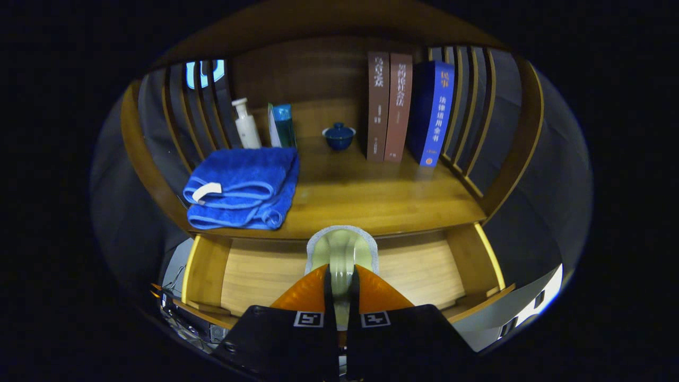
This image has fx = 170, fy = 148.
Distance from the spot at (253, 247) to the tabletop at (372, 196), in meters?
0.279
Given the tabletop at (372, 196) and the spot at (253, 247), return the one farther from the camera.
spot at (253, 247)
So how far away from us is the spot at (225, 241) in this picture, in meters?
0.306
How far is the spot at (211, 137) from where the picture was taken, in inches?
10.8
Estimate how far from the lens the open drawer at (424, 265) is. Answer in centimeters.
28.9
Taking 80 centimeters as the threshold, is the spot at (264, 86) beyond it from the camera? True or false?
false
